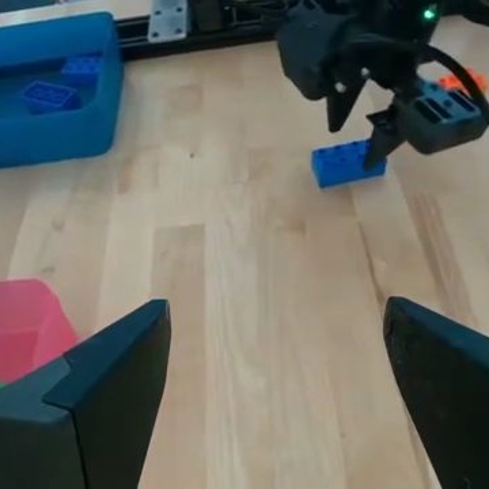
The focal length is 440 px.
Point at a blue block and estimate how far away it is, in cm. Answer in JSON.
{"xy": [337, 160], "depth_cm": 40.1}
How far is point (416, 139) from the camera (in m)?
0.29
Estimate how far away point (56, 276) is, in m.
0.41
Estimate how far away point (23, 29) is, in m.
0.54
